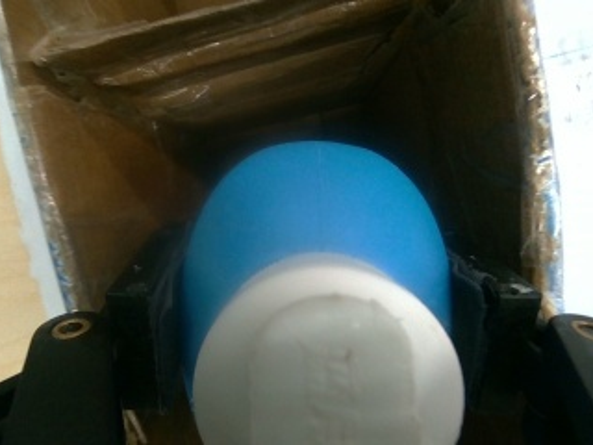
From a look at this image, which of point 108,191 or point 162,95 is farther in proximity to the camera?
point 162,95

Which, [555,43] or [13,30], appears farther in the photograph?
[555,43]

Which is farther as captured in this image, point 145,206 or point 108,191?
point 145,206

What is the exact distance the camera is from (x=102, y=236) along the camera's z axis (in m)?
0.10

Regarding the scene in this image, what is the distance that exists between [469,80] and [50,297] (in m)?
0.28

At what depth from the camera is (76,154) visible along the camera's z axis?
96 mm

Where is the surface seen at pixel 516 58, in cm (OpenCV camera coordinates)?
(4.1, -3.1, 7.9)

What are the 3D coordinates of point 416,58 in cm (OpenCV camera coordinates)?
(3.6, -5.0, 12.6)

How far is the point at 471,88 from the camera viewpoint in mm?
96

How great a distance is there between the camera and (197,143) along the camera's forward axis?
0.20 metres

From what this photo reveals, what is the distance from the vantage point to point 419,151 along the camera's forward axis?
14.2 centimetres

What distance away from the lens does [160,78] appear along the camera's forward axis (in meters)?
0.12

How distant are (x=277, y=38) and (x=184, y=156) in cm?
7.9

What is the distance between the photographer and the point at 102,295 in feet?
0.28

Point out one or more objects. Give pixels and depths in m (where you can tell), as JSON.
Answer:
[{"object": "blue bottle", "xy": [315, 243]}, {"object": "white cap", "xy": [328, 362], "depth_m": 0.056}]

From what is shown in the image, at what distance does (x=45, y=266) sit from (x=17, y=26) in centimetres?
21.9

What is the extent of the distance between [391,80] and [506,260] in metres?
0.10

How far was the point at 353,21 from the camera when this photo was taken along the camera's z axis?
0.12 meters
